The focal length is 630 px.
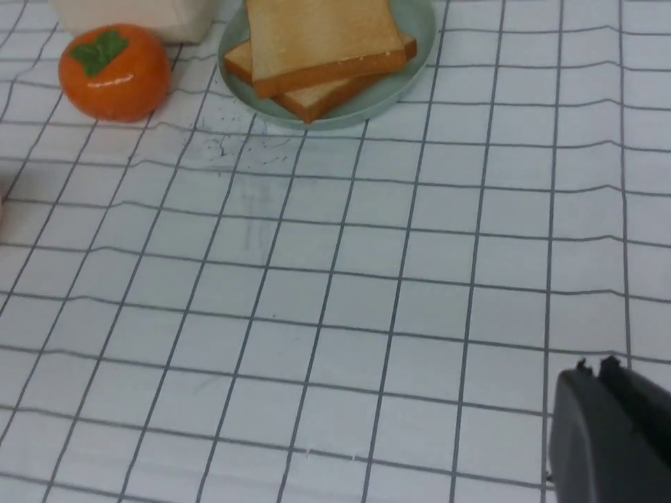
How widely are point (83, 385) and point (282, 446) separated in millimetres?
146

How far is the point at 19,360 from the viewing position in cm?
44.5

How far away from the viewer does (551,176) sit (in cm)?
44.5

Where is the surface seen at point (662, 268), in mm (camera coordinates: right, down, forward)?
(204, 11, 395)

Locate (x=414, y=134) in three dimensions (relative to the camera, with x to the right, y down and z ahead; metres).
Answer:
(0.061, -0.090, 0.488)

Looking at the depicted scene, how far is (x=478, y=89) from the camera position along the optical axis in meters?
0.500

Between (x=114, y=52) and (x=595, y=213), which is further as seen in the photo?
(x=114, y=52)

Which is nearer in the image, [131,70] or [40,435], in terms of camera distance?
[40,435]

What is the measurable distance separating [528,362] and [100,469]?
26.8cm

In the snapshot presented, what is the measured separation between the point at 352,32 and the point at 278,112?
85 mm

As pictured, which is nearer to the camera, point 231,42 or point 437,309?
point 437,309

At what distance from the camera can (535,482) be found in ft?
1.124

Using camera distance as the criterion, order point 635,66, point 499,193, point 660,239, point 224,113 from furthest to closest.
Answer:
point 224,113
point 635,66
point 499,193
point 660,239

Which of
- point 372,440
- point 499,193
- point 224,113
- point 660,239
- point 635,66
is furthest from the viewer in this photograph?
point 224,113

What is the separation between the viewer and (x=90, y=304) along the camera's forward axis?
1.505 feet

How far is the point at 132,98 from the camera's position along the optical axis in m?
0.511

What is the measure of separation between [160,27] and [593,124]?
35.9cm

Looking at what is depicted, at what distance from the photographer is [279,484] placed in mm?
367

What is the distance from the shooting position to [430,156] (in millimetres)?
474

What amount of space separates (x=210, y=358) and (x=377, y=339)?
0.367ft

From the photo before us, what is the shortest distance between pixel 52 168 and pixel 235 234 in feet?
0.609

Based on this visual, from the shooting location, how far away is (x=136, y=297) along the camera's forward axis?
0.455m

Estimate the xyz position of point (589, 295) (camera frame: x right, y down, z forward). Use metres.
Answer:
(0.159, 0.027, 0.394)
